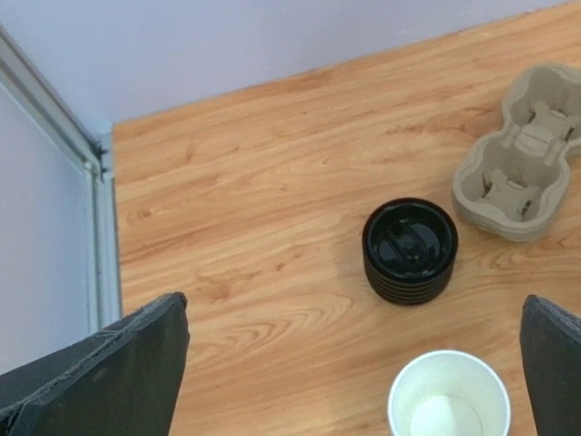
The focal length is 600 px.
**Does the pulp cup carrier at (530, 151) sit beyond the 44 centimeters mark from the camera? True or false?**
True

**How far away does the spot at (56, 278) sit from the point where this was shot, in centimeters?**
It's about 67.7 centimeters away.

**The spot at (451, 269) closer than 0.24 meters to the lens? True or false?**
False

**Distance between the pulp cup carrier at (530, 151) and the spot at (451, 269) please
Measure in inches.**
My estimate is 5.9 inches.

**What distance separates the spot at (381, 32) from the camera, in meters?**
About 0.759 meters.

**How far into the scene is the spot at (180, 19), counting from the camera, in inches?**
Around 27.6 inches.

